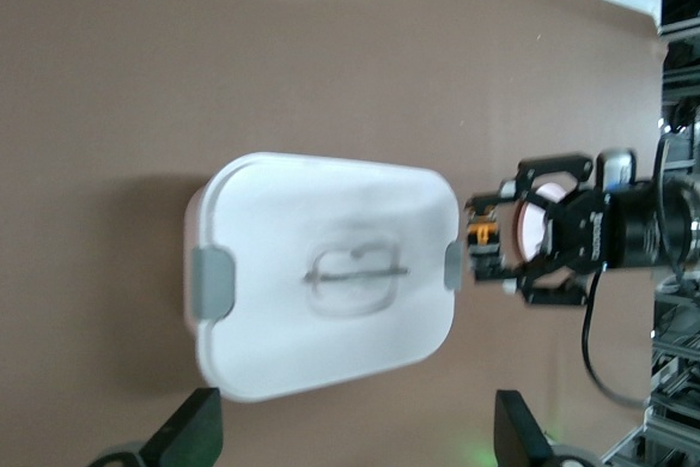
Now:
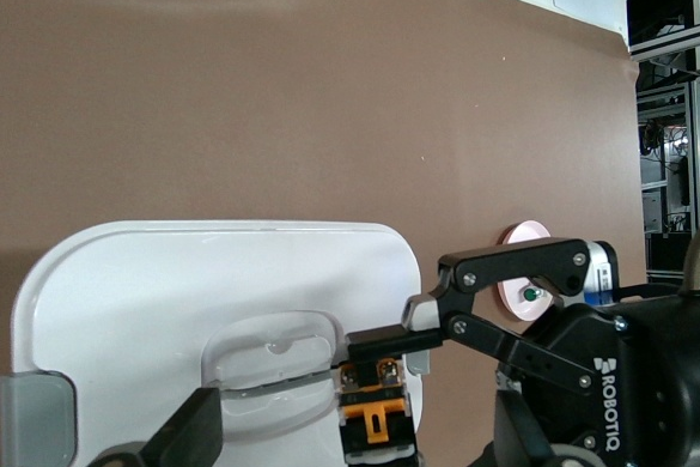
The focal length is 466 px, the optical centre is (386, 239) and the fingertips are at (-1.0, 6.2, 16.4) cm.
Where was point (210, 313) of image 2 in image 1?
[315, 223]
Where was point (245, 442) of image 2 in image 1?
[331, 317]
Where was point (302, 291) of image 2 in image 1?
[374, 215]
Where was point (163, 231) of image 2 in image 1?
[289, 162]
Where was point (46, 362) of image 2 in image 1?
[220, 241]
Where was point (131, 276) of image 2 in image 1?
[269, 190]
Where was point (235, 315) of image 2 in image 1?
[330, 227]
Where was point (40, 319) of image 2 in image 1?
[217, 213]
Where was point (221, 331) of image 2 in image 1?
[322, 237]
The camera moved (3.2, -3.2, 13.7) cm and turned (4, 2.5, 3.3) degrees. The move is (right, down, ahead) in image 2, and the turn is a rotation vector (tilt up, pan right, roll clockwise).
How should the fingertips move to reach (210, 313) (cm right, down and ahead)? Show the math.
Same point in image 1: (315, 223)
Lens distortion: small
Corrected for the turn = (315, 223) rotated by (-4, -2.5, -3.3) degrees = (294, 260)
Shift in x = 294 − 210 = 84 px
Pixels from centre = 294 − 386 = -92 px
Depth = (focal length × move right − pixels from centre × move ahead) ÷ shift = (466 × 3.2 − (-92) × 13.7) ÷ 84 = (1491.2 − (-1260.4)) ÷ 84 = 2751.6 ÷ 84 = 32.8 cm
Right of the camera ≈ -12.5 cm
Down from the camera ≈ 5.2 cm
Offset = (right, down, depth) − fingertips = (-12.5, 5.2, 32.8) − (-1.0, 6.2, 16.4) = (-11.5, -1.0, 16.4) cm
Between the fingers? no
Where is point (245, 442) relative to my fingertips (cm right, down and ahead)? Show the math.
Same point in image 1: (331, 317)
Lens distortion: small
Corrected for the turn = (331, 317) rotated by (-4, -2.5, -3.3) degrees = (315, 355)
Shift in y = 355 − 442 = -87 px
Pixels from centre = 355 − 239 = 116 px
Depth = (focal length × move down − pixels from centre × move ahead) ÷ shift = (466 × (-3.2) − 116 × 13.7) ÷ (-87) = (-1491.2 − 1589.2) ÷ (-87) = -3080.4 ÷ (-87) = 35.4 cm
Right of the camera = (x − centre x) × depth ÷ focal length = (245 − 386) × 35.4 ÷ 466 = -10.7 cm
Down from the camera = (y − centre y) × depth ÷ focal length = (442 − 239) × 35.4 ÷ 466 = 15.4 cm
Offset = (right, down, depth) − fingertips = (-10.7, 15.4, 35.4) − (-1.0, 6.2, 16.4) = (-9.7, 9.2, 19.0) cm
Between the fingers? no
